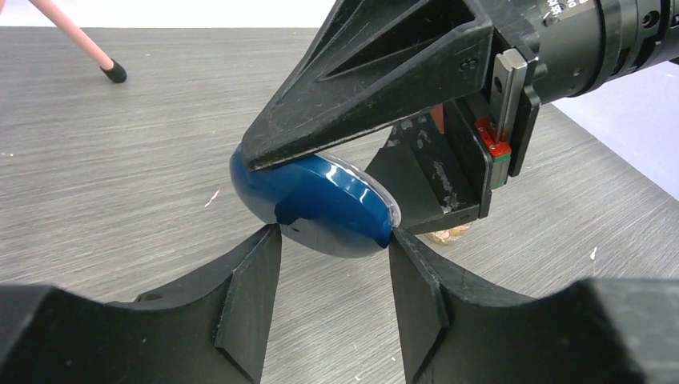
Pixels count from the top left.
- depth of the spot at (99, 81): 393 mm
- farther from camera (the spot at (478, 30) vs the spot at (133, 149)): The spot at (133, 149)
- the spot at (668, 163) depth from viewpoint: 577 mm
- depth to the spot at (311, 345): 263 mm
- the spot at (262, 188) depth from viewpoint: 112 mm
